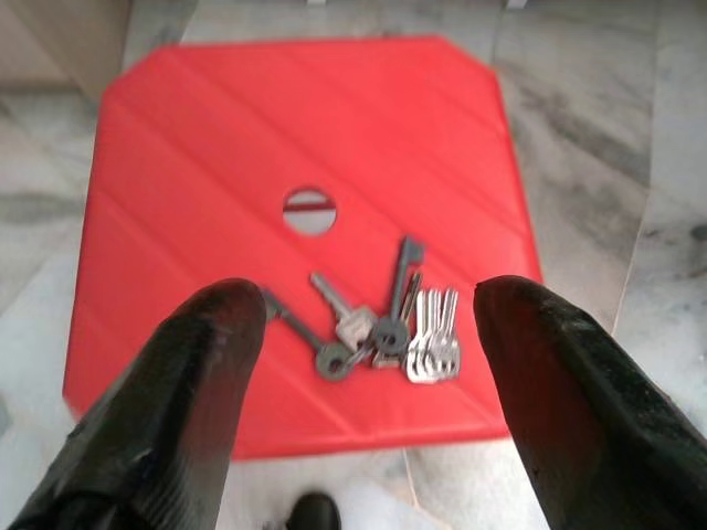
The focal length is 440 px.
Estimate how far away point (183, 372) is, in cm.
6.2
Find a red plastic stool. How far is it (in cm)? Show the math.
Position in the image: (222, 145)
Edges: (80, 255), (534, 243)
Size in the image = √((534 − 80)² + (255 − 243)²) = 454 px
Actual size ≈ 26.4 cm
Depth = focal length × actual size / size in the image = 440 × 26.4 / 454 = 25.6 cm
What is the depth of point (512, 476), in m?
0.622
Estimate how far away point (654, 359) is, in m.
0.688
